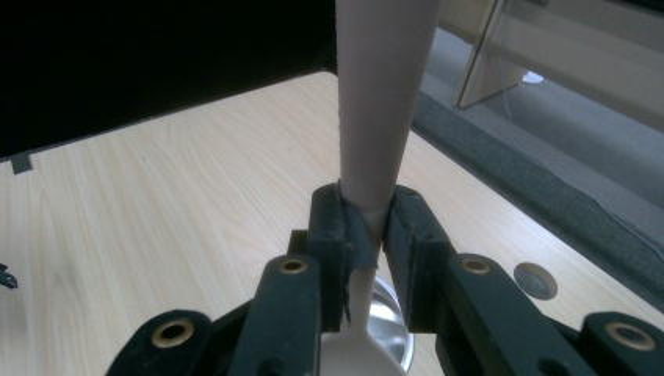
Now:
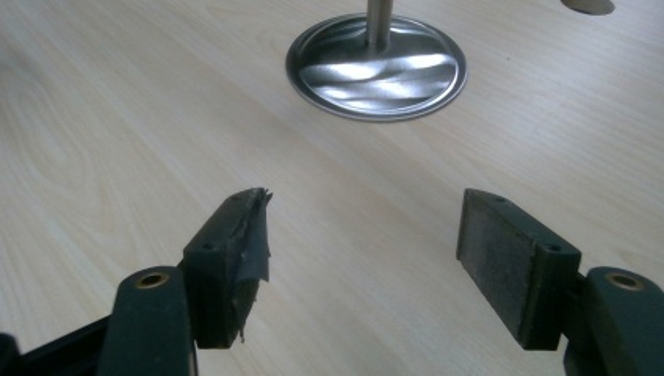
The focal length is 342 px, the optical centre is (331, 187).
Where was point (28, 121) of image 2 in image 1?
[61, 348]
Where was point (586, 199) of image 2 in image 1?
out of view
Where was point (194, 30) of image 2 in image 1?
[208, 259]
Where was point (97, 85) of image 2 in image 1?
[121, 313]
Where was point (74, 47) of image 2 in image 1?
[113, 262]
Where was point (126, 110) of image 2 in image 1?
hidden
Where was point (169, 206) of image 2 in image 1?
out of view
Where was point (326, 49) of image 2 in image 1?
hidden
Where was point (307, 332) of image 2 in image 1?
out of view
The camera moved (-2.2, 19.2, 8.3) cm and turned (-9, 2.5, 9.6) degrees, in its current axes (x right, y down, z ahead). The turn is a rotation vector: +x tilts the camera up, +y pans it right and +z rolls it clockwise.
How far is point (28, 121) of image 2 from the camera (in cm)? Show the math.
Same point in image 1: (61, 348)
Lens distortion: small
With the camera's turn undone = (61, 348) rotated by (9, -2.5, -9.6) degrees = (81, 332)
Shift in y = 332 − 121 = 211 px
Pixels from centre = 332 − 187 = 145 px
Depth = (focal length × move down − pixels from centre × move ahead) / shift = (342 × 19.2 − 145 × 8.3) / 211 = (6566.4 − 1203.5) / 211 = 5362.9 / 211 = 25.4 cm
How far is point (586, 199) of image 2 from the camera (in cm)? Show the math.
Same point in image 1: out of view, so can't triangulate
Estimated depth ≈ 20.3 cm
